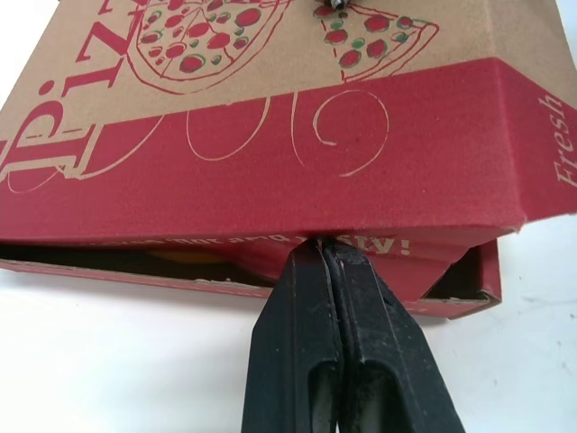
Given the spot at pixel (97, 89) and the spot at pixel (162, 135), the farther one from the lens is the spot at pixel (97, 89).
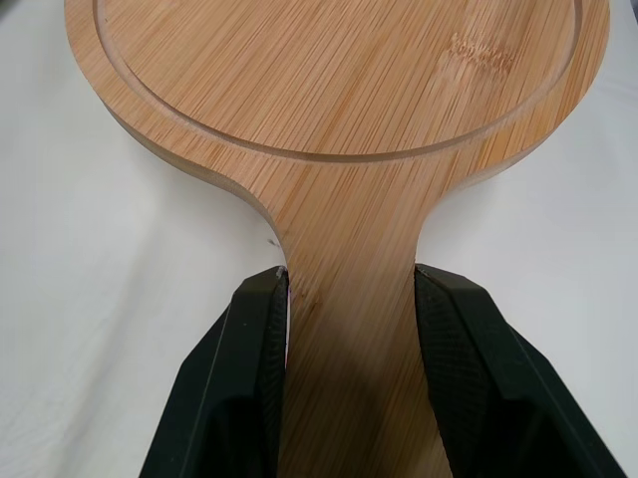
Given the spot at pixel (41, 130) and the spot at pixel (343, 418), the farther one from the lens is the spot at pixel (41, 130).
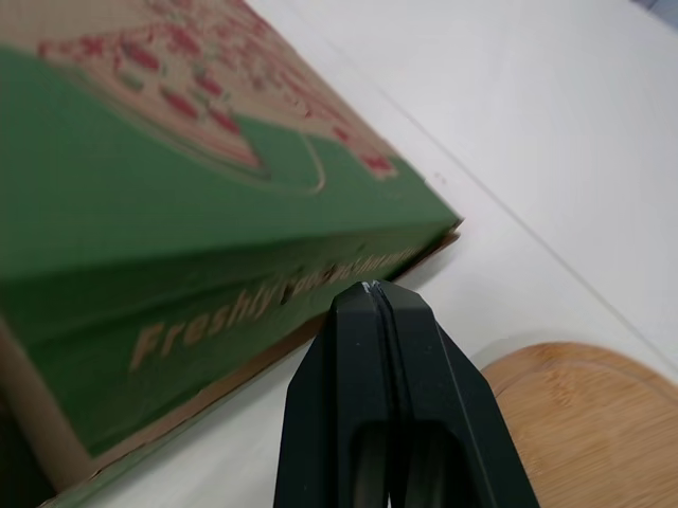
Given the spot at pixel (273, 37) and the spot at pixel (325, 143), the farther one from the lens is the spot at pixel (273, 37).
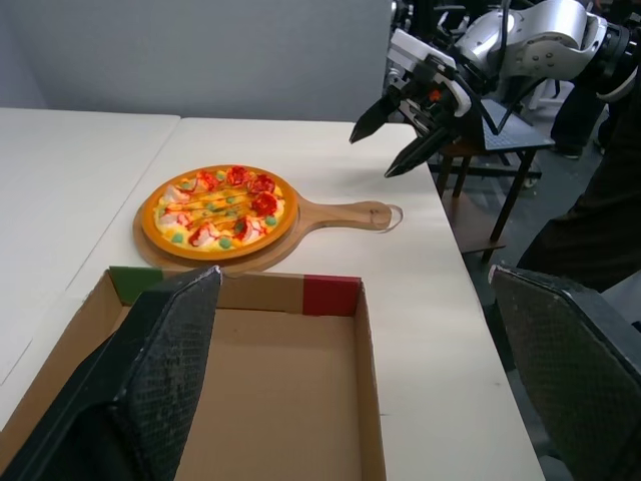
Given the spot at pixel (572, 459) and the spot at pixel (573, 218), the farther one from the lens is the spot at pixel (573, 218).
